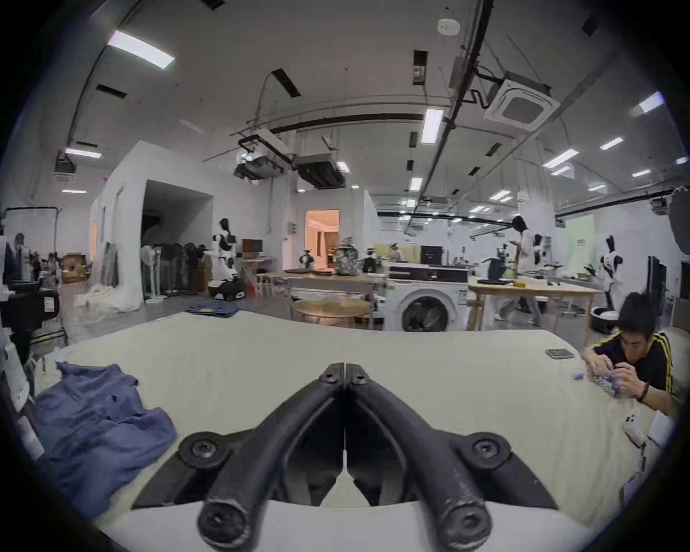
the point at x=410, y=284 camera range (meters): 1.35
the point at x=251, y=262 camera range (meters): 4.47
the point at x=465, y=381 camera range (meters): 0.47
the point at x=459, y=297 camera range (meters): 1.28
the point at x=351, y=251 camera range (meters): 1.71
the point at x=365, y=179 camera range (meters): 7.87
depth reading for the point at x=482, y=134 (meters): 4.62
